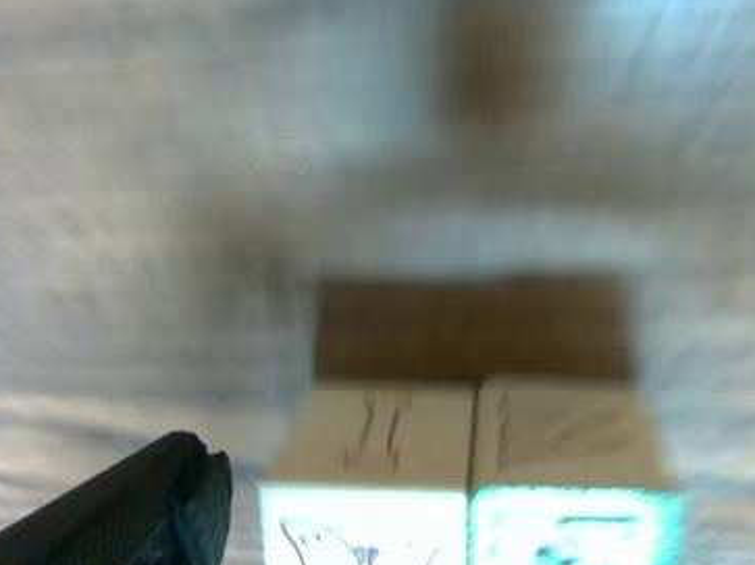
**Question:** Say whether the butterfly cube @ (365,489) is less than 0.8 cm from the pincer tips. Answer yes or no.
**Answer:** No.

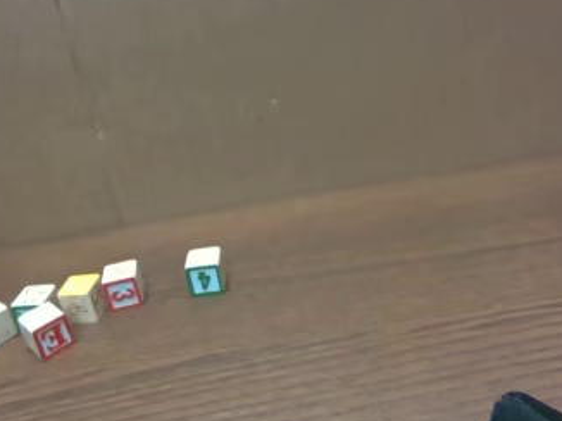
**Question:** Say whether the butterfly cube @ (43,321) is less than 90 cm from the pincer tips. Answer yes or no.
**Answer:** Yes.

